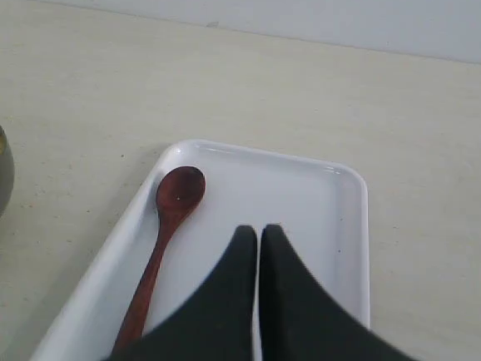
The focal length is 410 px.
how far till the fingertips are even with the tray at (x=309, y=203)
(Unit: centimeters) Roughly 23.2 cm
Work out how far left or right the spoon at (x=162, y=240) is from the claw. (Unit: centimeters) 7.8 cm to the left
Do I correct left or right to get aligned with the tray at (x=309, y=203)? Right
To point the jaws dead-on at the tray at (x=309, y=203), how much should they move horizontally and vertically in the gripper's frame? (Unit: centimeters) 4.4 cm to the right, 11.2 cm down
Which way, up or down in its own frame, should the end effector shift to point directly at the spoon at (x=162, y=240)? Down
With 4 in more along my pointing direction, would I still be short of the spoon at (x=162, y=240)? Yes
